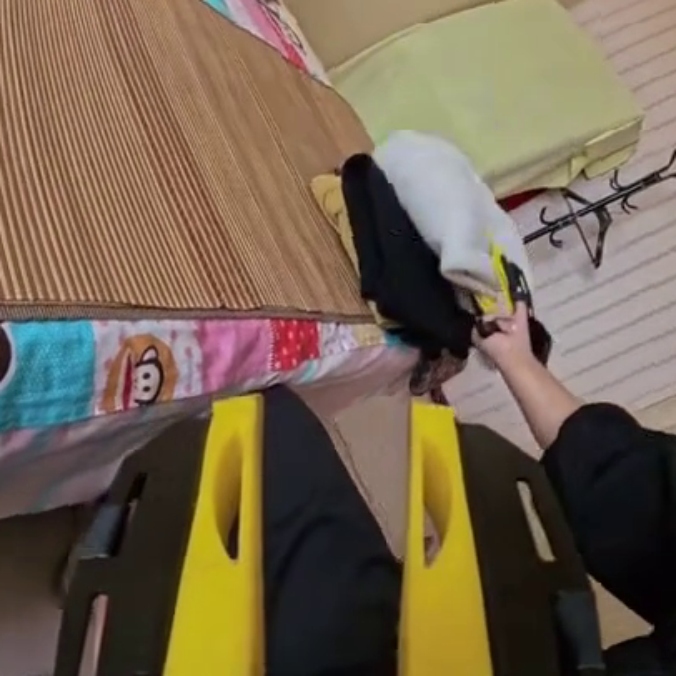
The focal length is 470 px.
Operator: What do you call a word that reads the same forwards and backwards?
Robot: A palindrome
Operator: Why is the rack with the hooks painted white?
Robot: The rack with the hooks is actually black, not white.
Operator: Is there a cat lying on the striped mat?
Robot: No, there is no cat on the striped mat.
Operator: How far is the patchwork sheet located at column 34, row 380 from where the picture was taken? Use centimetres.
Robot: 27.1cm
Operator: does point column 173, row 10 exceed 58cm in distance from the camera
(yes/no)
Robot: Yes
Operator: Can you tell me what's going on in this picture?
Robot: A person's hand holding a yellow and black object reaches toward a pile of clothes at the edge of a bed with a brown striped mat, with a pale green covered item and a black hooked rack nearby.
